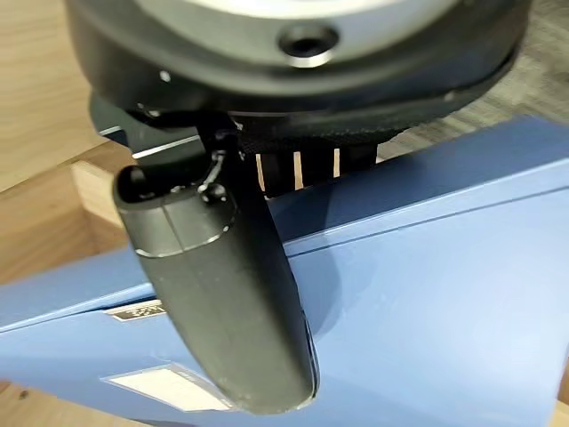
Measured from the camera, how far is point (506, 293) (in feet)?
0.314

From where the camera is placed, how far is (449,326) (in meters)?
0.107

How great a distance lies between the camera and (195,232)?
58 millimetres

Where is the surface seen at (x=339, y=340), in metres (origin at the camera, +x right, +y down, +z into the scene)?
(0.023, 0.049, 0.113)

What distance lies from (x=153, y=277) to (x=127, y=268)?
5.7 cm

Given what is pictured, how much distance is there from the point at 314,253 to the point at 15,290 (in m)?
0.153

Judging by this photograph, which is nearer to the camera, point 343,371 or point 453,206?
point 453,206

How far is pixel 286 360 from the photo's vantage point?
0.251 feet

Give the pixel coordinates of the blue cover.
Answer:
[427,303]

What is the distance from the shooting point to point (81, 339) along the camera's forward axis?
0.119 m

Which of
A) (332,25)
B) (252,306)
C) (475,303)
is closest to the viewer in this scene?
(332,25)

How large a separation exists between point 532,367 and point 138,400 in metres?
0.203

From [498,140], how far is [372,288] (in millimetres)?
62

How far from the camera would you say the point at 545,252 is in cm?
8.6

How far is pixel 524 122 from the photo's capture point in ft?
0.284

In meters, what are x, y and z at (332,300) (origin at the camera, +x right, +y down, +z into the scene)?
(0.018, 0.029, 0.100)

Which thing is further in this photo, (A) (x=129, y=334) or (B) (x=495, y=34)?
(A) (x=129, y=334)

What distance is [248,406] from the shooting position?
0.286ft
